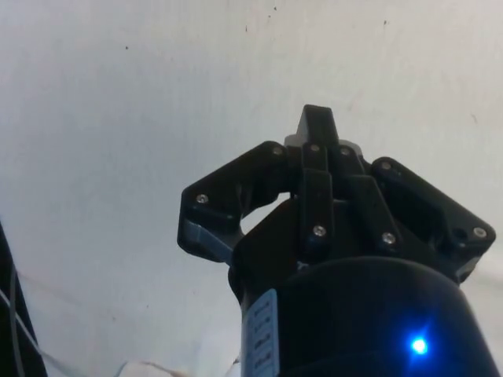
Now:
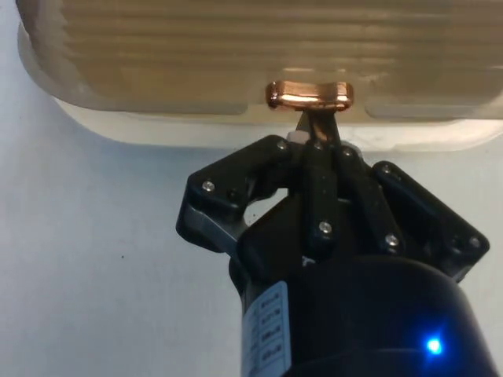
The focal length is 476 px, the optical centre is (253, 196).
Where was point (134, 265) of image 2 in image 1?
[130, 58]
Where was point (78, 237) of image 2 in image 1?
[64, 22]
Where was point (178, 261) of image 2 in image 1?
[178, 56]
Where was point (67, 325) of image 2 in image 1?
[63, 120]
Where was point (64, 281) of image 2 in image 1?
[54, 72]
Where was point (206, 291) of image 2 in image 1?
[209, 91]
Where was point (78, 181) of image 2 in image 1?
out of view
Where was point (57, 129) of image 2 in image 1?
out of view
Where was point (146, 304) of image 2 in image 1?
[145, 101]
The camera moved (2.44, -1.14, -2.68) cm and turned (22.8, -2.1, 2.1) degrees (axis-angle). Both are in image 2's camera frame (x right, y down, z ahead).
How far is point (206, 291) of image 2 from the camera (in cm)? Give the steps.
Same point in image 1: (209, 91)
Lens distortion: small
Corrected for the turn = (209, 91) rotated by (-22.8, 2.1, -2.1) degrees = (227, 284)
Disparity in x = 227 − 206 = 21 px
Pixels from centre = 227 − 253 = -26 px
Depth = (focal length × move right − pixels from centre × move ahead) ÷ disparity = (476 × 2.44 − (-26) × (-2.68)) ÷ 21 = (1161.44 − 69.68) ÷ 21 = 1091.76 ÷ 21 = 52.0 cm
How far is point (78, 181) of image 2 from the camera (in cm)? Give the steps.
Same point in image 1: out of view, so can't triangulate
Depth ≈ 48.9 cm
